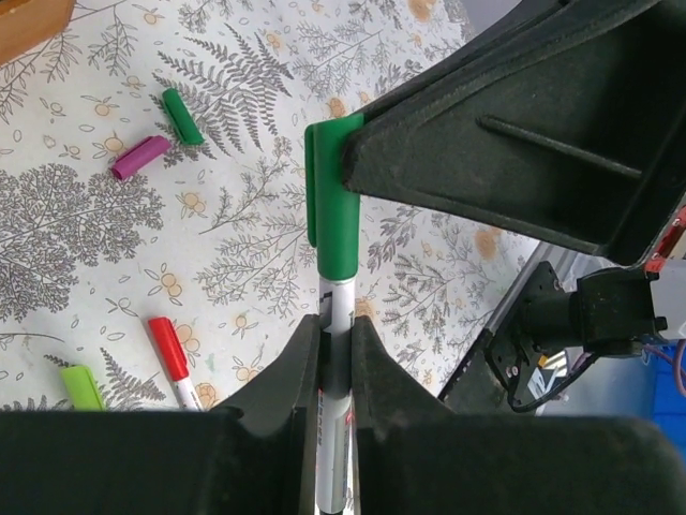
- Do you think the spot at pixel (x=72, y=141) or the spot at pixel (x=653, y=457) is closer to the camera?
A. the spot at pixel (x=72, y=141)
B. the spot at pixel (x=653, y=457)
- B
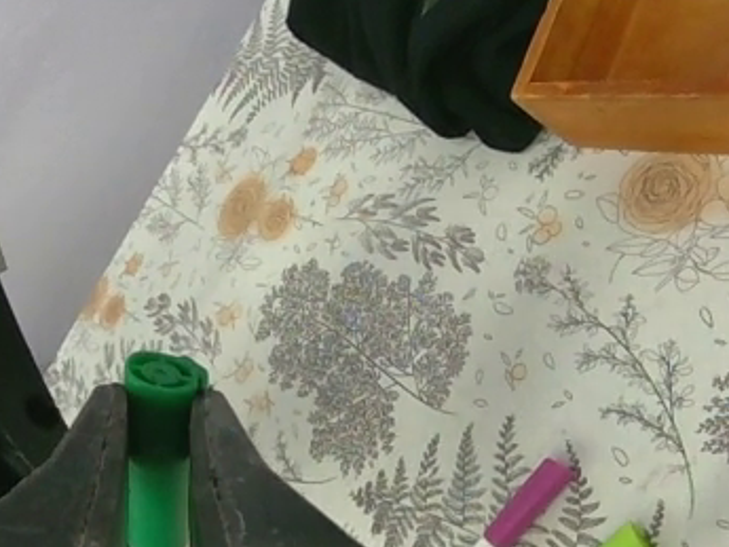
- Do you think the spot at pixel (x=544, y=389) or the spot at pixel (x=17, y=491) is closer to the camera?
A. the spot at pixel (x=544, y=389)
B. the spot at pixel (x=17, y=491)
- B
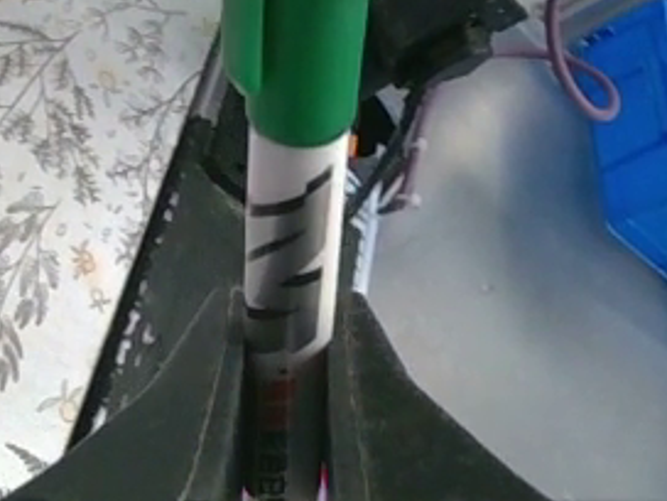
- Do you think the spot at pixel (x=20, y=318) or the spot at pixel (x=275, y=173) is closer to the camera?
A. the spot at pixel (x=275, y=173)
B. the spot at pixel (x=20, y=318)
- A
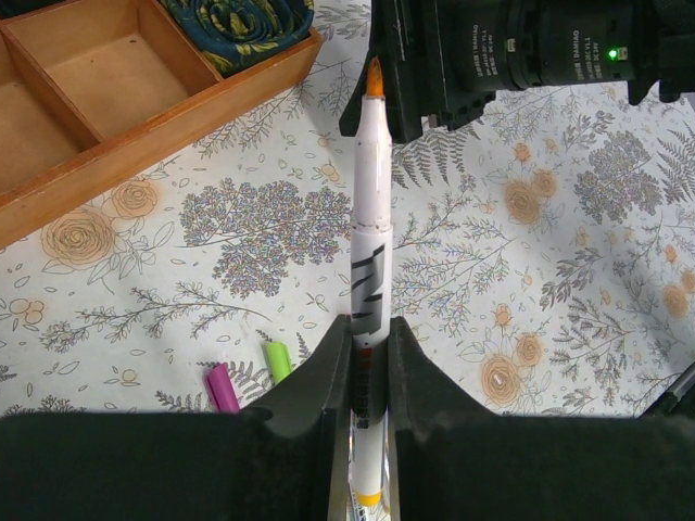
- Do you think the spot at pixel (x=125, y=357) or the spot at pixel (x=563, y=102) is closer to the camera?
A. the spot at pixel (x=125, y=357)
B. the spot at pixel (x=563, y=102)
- A
